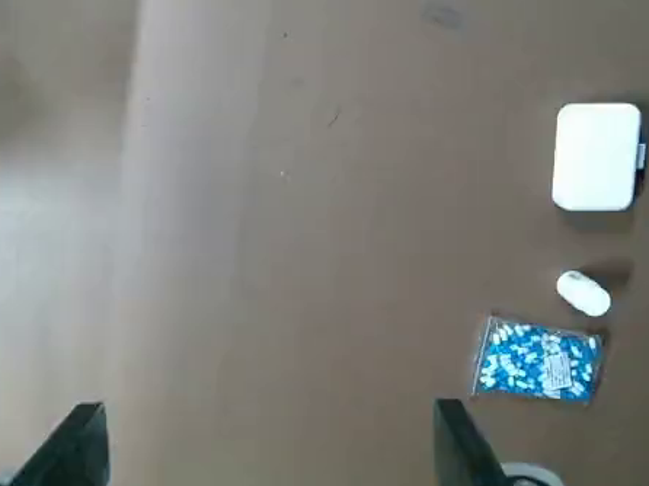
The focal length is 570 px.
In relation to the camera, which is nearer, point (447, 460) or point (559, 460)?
point (447, 460)

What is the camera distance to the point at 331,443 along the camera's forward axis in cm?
67.3

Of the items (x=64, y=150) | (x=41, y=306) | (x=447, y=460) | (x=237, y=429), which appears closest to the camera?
(x=447, y=460)

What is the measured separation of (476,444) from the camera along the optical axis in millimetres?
119

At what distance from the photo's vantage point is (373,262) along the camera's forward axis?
24.43 inches

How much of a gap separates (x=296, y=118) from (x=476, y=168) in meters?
0.20

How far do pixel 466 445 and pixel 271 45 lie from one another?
50.9 centimetres

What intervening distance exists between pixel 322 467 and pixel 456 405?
589 millimetres

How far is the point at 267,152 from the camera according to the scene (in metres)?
0.59

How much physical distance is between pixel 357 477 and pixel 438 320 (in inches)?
8.51

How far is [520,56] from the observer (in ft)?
1.87

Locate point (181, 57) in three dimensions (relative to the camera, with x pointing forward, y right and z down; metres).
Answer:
(0.558, -0.146, -0.189)

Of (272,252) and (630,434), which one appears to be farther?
(630,434)

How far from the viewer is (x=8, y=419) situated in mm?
655

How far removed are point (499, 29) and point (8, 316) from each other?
24.15 inches

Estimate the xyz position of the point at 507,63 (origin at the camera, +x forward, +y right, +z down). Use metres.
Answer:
(0.572, 0.187, -0.184)

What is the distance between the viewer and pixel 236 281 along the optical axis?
62.1 centimetres

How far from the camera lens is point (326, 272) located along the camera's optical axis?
62.2 cm

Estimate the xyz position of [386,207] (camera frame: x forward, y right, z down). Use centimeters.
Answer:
(60.6, 6.6, -3.9)

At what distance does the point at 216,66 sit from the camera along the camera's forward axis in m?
0.56

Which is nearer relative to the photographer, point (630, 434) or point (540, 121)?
point (540, 121)

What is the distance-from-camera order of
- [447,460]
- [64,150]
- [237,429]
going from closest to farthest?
[447,460], [64,150], [237,429]

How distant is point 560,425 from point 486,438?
87mm
